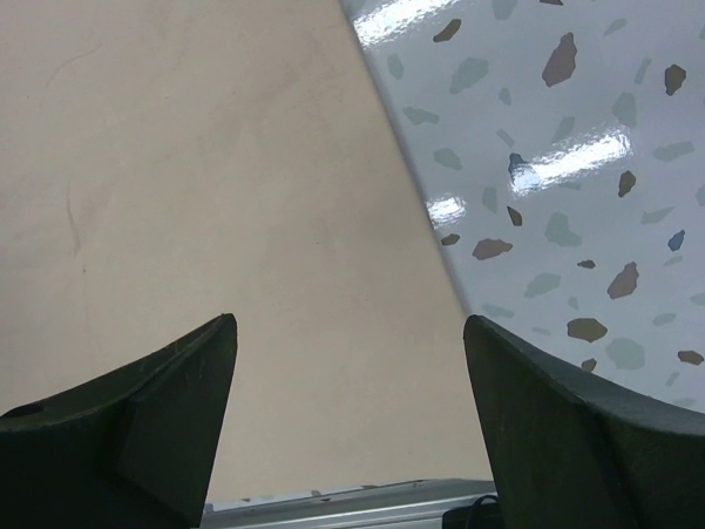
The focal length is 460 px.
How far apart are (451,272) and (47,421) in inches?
8.86

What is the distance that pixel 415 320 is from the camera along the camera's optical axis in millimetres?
282

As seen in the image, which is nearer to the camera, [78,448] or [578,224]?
[78,448]

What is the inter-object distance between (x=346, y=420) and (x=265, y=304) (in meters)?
0.104

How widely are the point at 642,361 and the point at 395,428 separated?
0.525 ft

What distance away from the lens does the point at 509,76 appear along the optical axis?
0.218 metres

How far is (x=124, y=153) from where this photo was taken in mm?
278

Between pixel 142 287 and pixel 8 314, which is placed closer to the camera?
pixel 142 287

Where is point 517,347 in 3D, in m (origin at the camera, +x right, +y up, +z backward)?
(0.039, -0.020, -0.109)

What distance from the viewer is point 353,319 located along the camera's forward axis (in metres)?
0.292

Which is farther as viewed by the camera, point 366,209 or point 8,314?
point 8,314

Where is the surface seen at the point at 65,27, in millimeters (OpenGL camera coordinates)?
(-159, 131, -254)

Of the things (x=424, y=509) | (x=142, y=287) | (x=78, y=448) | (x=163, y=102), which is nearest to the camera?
(x=78, y=448)

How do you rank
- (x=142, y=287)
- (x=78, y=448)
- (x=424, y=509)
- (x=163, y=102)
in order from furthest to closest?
(x=424, y=509), (x=142, y=287), (x=163, y=102), (x=78, y=448)

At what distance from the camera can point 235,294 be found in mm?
303

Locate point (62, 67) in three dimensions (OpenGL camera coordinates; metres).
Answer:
(-0.167, 0.113, -0.264)

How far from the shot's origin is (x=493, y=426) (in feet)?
0.386

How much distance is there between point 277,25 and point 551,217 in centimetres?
17.1

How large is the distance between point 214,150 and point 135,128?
0.050 metres

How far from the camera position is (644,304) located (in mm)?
248

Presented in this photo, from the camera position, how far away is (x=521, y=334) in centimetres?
27.1

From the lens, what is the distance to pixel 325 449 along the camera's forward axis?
1.128 ft

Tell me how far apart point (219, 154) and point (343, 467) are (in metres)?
0.243
